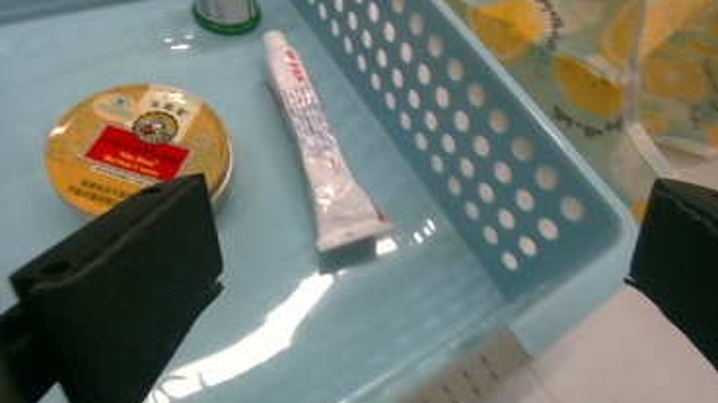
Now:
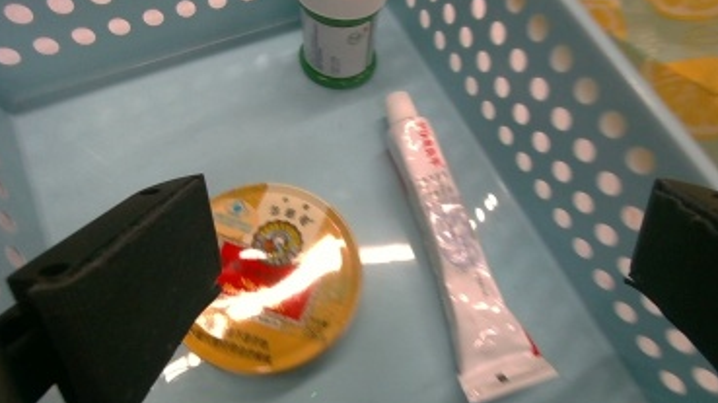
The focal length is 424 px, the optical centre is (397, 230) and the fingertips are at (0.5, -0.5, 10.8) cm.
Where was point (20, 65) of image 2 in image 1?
out of view
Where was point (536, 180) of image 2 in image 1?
[385, 93]
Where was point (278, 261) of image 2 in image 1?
[155, 141]
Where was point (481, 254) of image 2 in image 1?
[335, 144]
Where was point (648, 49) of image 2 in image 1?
[469, 0]
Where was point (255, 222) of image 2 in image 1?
[137, 112]
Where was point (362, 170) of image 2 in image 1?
[244, 92]
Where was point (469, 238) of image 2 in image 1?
[326, 133]
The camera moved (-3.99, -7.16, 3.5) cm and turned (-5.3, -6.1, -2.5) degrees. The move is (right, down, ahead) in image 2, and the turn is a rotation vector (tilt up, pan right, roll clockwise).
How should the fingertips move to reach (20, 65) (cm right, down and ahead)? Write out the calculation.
In image 1: out of view, so can't triangulate
Depth ≈ 17.7 cm
Right of the camera ≈ -15.9 cm
Down from the camera ≈ -6.9 cm
Offset = (right, down, depth) - fingertips = (-15.9, -6.9, 17.7) - (0.5, -0.5, 10.8) = (-16.4, -6.4, 6.9) cm
Would the fingertips close on that exact spot? no
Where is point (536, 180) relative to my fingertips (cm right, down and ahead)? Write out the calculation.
In image 1: (385, 93)
Lens distortion: small
Without the rotation = (385, 93) rotated by (5.3, 6.1, 2.5) degrees = (438, 48)
Disparity in y = 48 - 180 = -132 px
Pixels from centre = 48 - 230 = -182 px
Depth = (focal length · move down - pixels from centre · move ahead) / disparity = (424 · (-7.16) - (-182) · 3.5) / (-132) = (-3035.84 - (-637)) / (-132) = -2398.84 / (-132) = 18.2 cm
Right of the camera = (x - centre x) · depth / focal length = (536 - 397) · 18.2 / 424 = 6.0 cm
Down from the camera = (y - centre y) · depth / focal length = (180 - 230) · 18.2 / 424 = -2.1 cm
Offset = (right, down, depth) - fingertips = (6.0, -2.1, 18.2) - (0.5, -0.5, 10.8) = (5.5, -1.6, 7.4) cm
Would the fingertips close on that exact spot? no
